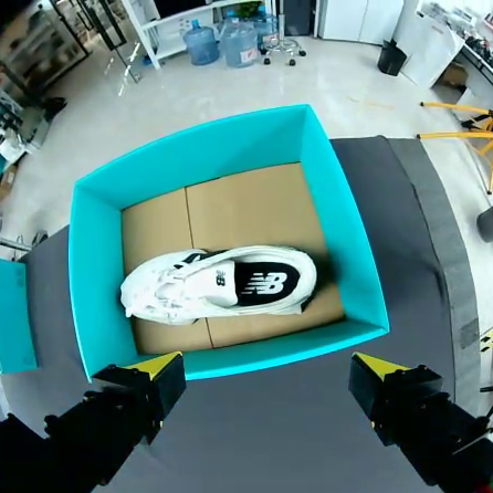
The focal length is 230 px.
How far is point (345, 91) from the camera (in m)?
1.321
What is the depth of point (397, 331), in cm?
34.1
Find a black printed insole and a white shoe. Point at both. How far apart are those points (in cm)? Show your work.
Black printed insole: pixel (264, 282), depth ≈ 30.6 cm
White shoe: pixel (178, 287), depth ≈ 27.1 cm
Difference in the image plane ≈ 10.6 cm
Depth difference = 30.6 - 27.1 = 3.5 cm
Distance = √(difference in the image plane² + depth difference²) = √(10.6² + 3.5²) = 11.2 cm
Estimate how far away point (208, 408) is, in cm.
33.5
